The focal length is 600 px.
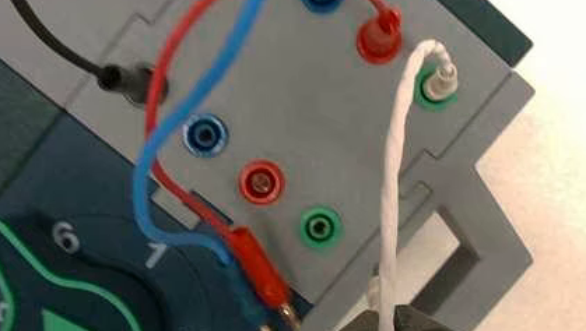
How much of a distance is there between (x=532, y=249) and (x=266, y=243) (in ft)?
0.49

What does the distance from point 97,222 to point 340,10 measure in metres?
0.10

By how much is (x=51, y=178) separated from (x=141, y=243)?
0.112 feet

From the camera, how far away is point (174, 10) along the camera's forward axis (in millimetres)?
188

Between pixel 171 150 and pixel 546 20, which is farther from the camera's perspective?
pixel 546 20

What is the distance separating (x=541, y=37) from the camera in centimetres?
26.8

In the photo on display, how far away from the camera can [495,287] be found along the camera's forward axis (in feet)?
0.62

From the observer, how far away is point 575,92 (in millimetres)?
269

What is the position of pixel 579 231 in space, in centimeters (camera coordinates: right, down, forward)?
(13.8, 3.1, 27.2)

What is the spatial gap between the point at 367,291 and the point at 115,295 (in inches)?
3.05

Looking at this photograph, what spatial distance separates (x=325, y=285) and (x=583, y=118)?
160 mm

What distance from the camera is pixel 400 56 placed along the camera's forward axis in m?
0.18

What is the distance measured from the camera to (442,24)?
7.27 inches

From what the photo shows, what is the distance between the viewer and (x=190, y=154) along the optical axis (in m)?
0.19

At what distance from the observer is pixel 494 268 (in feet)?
0.62

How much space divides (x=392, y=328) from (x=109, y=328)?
0.298ft

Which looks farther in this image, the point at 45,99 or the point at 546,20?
the point at 546,20

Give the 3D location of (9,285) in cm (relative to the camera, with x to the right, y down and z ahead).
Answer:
(-8.0, 3.5, 17.5)

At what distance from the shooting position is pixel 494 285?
0.19 metres

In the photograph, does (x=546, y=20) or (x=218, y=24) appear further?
(x=546, y=20)

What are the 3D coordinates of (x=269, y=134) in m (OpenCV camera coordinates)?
(-0.007, -0.009, 0.189)
